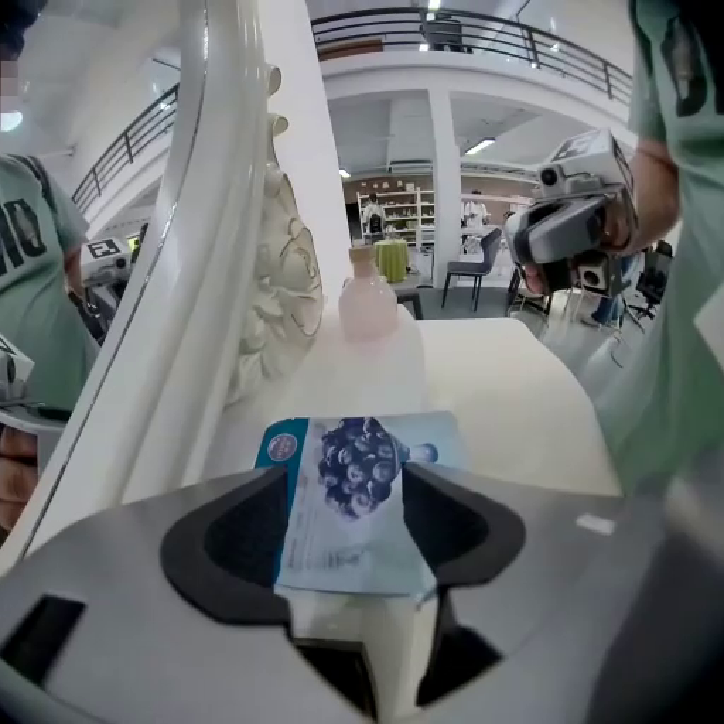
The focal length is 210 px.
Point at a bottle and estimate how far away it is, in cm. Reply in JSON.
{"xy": [369, 316], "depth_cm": 25.5}
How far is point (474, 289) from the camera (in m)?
2.049
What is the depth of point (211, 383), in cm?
9.5
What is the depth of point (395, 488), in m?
0.122
